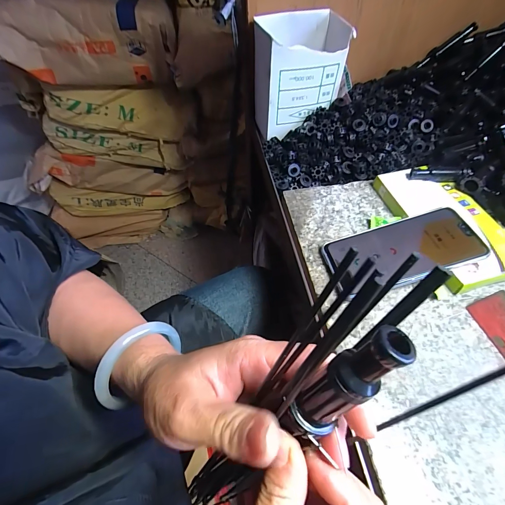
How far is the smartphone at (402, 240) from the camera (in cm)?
32.1
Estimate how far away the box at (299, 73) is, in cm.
44.9
